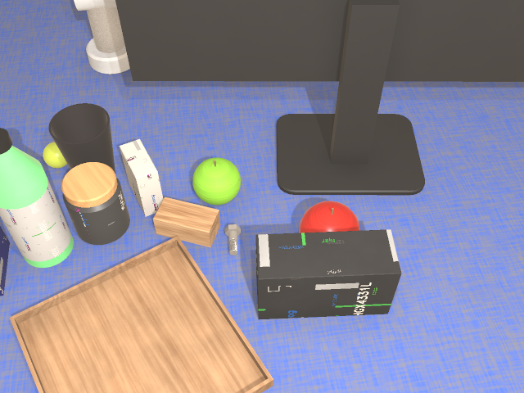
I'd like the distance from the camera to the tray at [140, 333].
70.9 cm.

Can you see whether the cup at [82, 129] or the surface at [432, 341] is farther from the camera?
The cup at [82, 129].

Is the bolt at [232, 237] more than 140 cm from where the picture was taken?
No.

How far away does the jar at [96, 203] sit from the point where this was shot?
73.1 cm.

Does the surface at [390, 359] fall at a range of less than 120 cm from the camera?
Yes.

